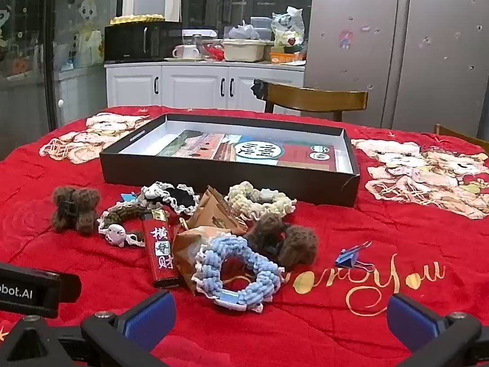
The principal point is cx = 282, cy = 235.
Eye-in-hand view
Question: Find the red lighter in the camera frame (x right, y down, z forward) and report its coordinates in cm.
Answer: (-11.0, 1.4, 27.6)

